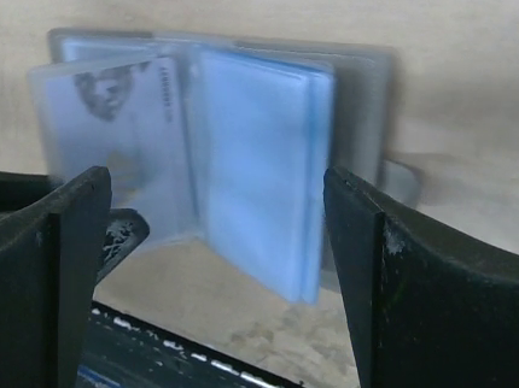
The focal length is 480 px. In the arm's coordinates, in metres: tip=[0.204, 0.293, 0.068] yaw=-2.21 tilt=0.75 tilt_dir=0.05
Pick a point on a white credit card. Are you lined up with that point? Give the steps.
White credit card: at (117, 117)
Spot straight below the gripper: (269, 139)
Gap right in the image ≈ -0.071 m
Gap up in the image ≈ 0.000 m
Image right, in the arm's axes = (cos(yaw), sin(yaw)) = (cos(-2.21), sin(-2.21)) = (-0.597, -0.803)
Image up, in the arm's axes = (-sin(yaw), cos(yaw)) = (0.803, -0.597)
Move = gap right · image right + gap up · image up = -0.071 · (-0.597, -0.803) + 0.000 · (0.803, -0.597) = (0.042, 0.057) m
Goal = tip + move = (0.204, 0.293) + (0.042, 0.057) = (0.246, 0.350) m
Distance to move = √(0.042² + 0.057²) = 0.071 m
Lined up (within 0.02 m)? 0.071 ≥ 0.02, so no
